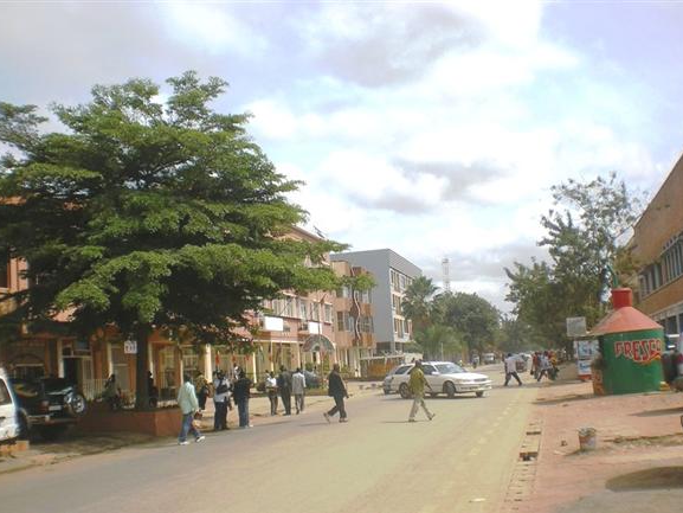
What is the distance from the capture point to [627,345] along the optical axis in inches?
1034

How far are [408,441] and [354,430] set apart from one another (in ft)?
11.6

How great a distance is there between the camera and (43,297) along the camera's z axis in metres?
22.5

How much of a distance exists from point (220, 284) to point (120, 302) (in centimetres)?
294

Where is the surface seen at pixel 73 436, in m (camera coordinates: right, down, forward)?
(-7.81, 5.25, 22.99)

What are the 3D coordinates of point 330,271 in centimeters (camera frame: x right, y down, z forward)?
(-34, 48, 2470)

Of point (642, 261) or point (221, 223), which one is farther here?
point (642, 261)

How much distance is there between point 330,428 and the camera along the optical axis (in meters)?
21.6

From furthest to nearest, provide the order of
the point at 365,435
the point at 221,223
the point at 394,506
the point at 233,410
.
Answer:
1. the point at 233,410
2. the point at 221,223
3. the point at 365,435
4. the point at 394,506

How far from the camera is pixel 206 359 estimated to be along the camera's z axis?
45930 millimetres

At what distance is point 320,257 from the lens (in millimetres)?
25315

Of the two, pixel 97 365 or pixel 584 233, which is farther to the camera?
pixel 584 233

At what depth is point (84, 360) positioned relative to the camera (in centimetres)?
3328

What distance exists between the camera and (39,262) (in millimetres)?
22526

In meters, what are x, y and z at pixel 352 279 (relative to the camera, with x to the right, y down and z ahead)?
(0.34, 0.72, 25.08)

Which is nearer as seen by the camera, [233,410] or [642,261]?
[233,410]

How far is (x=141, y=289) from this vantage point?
19843 mm

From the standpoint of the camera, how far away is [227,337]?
83.5 feet

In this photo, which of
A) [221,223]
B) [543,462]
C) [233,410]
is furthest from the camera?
[233,410]

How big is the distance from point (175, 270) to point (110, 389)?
8.11 metres

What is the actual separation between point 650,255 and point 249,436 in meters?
35.7

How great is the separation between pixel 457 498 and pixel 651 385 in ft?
59.6

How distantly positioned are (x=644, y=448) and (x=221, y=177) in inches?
566
